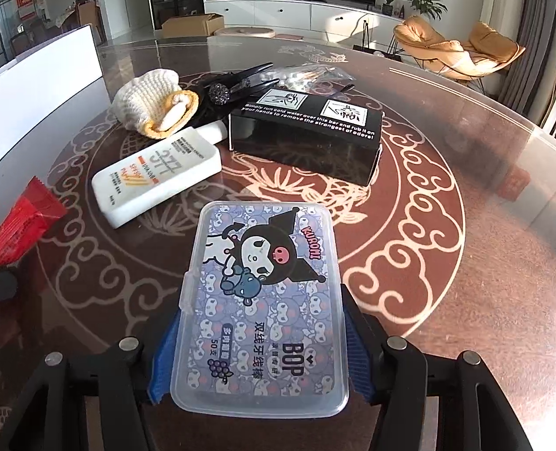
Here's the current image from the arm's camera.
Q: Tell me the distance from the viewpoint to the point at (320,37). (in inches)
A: 86.5 inches
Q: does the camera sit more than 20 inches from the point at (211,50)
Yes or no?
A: No
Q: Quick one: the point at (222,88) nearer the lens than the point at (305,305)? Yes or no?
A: No
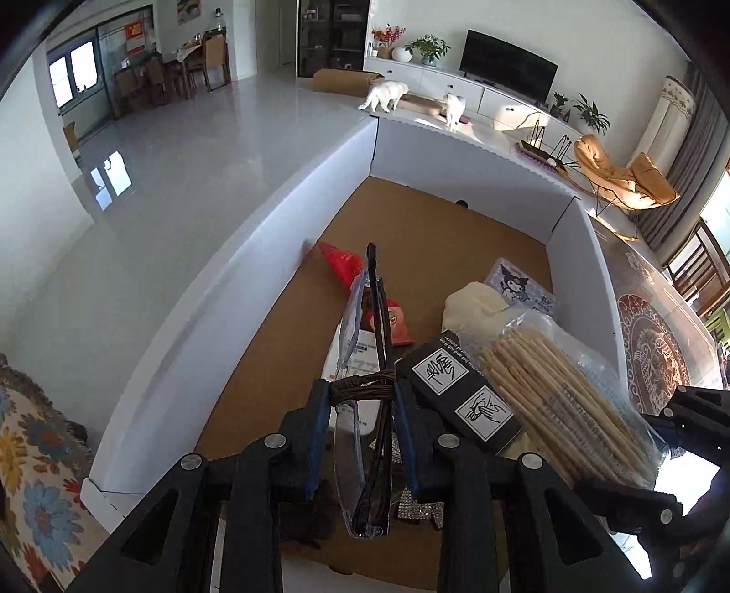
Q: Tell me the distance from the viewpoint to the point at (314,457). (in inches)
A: 3.1 inches
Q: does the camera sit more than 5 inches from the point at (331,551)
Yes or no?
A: Yes
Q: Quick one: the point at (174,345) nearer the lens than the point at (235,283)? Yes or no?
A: Yes
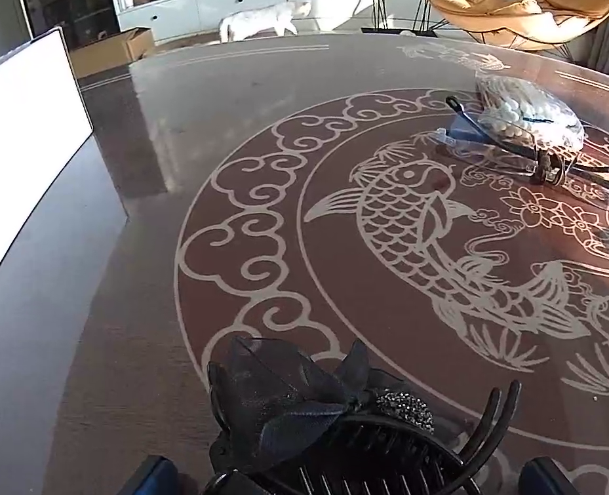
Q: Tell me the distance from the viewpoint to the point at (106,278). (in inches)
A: 6.8 inches
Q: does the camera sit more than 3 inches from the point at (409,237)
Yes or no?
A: Yes
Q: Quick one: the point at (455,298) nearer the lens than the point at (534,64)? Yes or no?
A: Yes
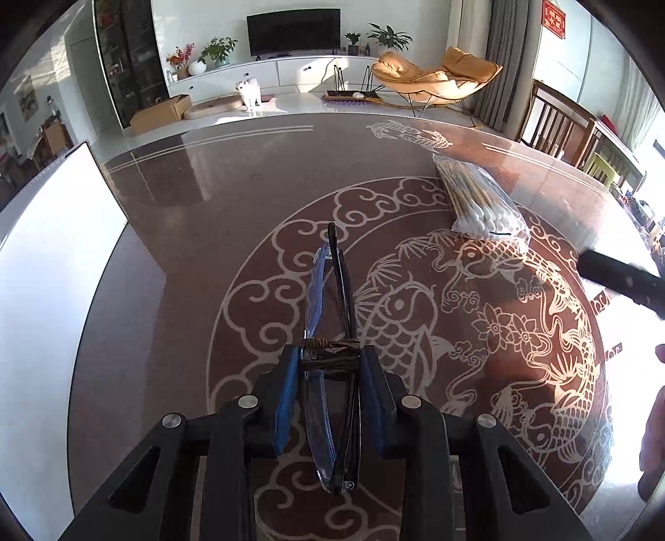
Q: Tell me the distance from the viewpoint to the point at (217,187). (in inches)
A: 8.7 inches
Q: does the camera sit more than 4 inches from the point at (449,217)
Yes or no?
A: Yes
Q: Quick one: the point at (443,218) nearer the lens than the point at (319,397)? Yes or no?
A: No
